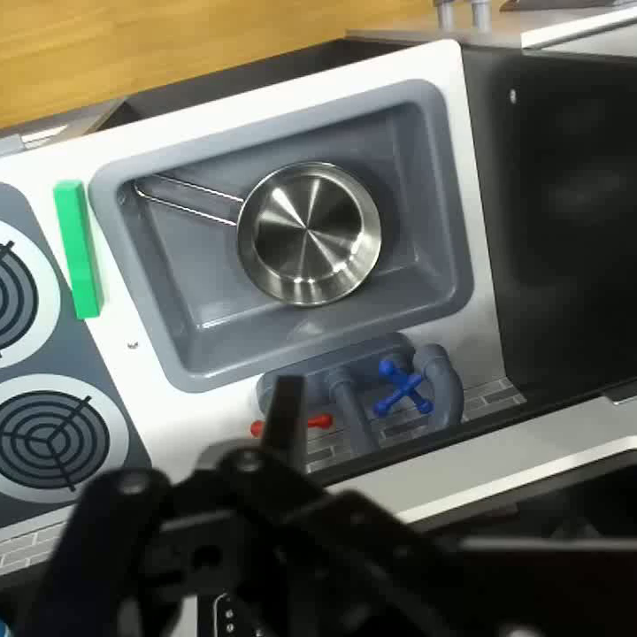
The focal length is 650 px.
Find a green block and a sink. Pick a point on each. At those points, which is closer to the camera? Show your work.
Green block: pixel (77, 247), depth ≈ 43.0 cm
Sink: pixel (188, 273), depth ≈ 53.1 cm
Compare the depths: 43.0 < 53.1
Closer: green block
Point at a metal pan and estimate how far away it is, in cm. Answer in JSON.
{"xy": [307, 231], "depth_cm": 53.0}
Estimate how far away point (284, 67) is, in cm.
88.3
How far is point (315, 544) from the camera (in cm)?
8.9
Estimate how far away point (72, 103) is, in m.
0.863
